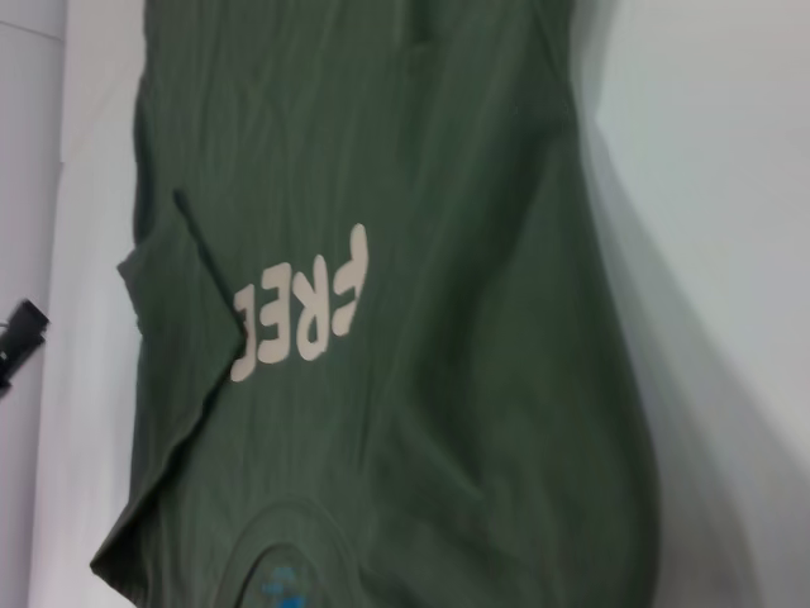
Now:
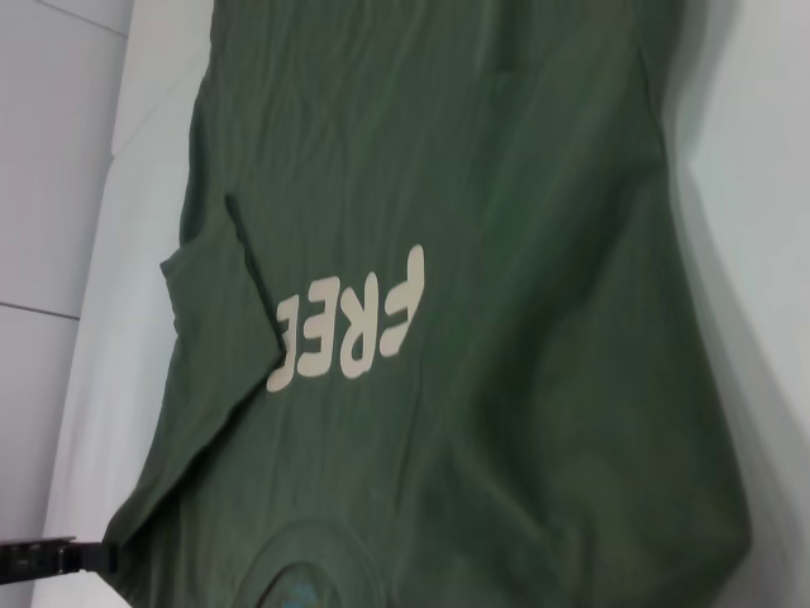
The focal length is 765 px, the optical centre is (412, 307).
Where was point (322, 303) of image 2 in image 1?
[275, 290]
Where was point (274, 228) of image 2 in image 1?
[222, 220]
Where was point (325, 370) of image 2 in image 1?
[285, 355]
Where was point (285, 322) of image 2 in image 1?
[242, 312]
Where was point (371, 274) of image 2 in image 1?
[318, 256]
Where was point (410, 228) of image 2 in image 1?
[350, 206]
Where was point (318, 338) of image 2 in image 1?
[275, 325]
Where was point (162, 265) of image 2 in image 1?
[119, 267]
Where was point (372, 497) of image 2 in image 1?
[337, 473]
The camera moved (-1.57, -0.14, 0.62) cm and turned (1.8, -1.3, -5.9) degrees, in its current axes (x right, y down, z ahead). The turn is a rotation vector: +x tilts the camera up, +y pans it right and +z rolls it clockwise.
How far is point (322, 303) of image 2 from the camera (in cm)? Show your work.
Same point in image 1: (275, 290)
Lens distortion: small
Without the rotation = (275, 290) rotated by (-1.8, 1.3, 5.9) degrees = (294, 301)
Parallax in x = 294 - 322 = -28 px
Pixels from centre = 294 - 412 = -118 px
Depth = (focal length * move right - pixels from centre * move ahead) / parallax = (765 * (-1.57) - (-118) * 0.62) / (-28) = (-1201.05 - (-73.16)) / (-28) = -1127.89 / (-28) = 40.3 cm
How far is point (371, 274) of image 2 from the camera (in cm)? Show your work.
Same point in image 1: (318, 256)
Lens distortion: small
Without the rotation = (318, 256) rotated by (-1.8, 1.3, 5.9) degrees = (340, 272)
Parallax in x = 340 - 371 = -31 px
Pixels from centre = 340 - 412 = -72 px
Depth = (focal length * move right - pixels from centre * move ahead) / parallax = (765 * (-1.57) - (-72) * 0.62) / (-31) = (-1201.05 - (-44.64)) / (-31) = -1156.41 / (-31) = 37.3 cm
